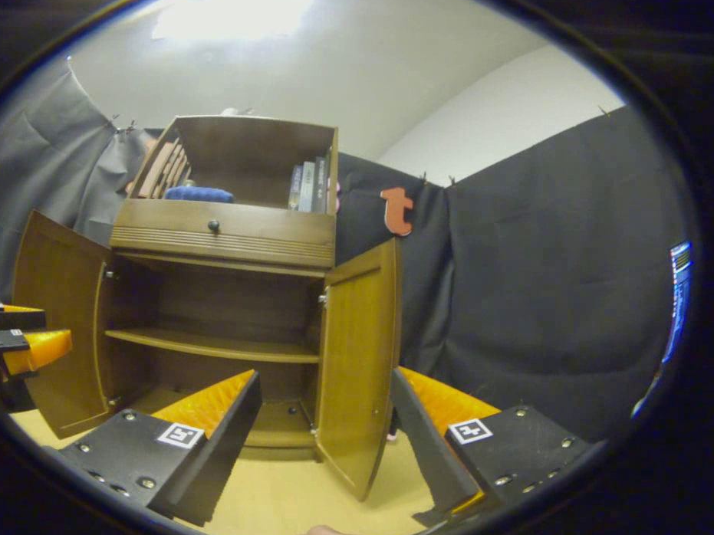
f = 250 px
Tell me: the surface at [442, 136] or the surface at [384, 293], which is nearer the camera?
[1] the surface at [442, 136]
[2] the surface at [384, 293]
[2]
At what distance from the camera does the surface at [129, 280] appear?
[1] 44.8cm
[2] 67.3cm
[1]
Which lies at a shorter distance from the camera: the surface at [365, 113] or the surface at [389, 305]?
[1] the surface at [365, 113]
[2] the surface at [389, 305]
[2]
